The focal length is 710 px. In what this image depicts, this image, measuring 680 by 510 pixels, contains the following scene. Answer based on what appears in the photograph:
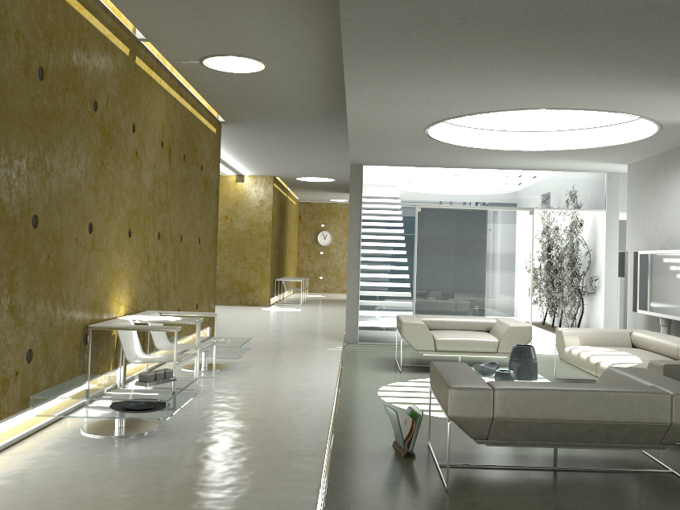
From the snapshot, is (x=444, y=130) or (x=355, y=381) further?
(x=444, y=130)

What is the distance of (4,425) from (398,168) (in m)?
7.30

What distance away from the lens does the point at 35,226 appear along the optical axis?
16.0 ft

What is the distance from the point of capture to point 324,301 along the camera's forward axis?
2100 centimetres

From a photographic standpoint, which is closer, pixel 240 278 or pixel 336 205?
pixel 240 278

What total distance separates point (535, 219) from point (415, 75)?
10178mm

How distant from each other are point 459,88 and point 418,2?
2.01 m

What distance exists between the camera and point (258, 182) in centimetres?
1803

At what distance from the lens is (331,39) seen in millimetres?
6595

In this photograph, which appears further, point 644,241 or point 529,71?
point 644,241

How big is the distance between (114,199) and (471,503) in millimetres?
4174

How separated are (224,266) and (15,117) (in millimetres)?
13598

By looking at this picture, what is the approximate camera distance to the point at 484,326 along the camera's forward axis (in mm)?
8740

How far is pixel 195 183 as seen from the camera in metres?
9.51

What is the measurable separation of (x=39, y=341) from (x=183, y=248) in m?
4.01

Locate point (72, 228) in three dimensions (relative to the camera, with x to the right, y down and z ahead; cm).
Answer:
(-203, -20, 546)

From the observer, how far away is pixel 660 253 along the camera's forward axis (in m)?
8.22

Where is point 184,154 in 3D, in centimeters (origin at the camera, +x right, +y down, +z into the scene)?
(-192, -125, 885)

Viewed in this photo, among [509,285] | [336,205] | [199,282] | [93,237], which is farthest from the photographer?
[336,205]

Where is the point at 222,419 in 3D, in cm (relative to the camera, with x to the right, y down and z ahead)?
(-90, 126, 553)

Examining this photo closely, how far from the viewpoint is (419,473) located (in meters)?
4.26

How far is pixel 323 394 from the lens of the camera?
664 cm

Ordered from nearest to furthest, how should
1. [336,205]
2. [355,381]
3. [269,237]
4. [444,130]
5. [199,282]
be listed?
[355,381] < [444,130] < [199,282] < [269,237] < [336,205]
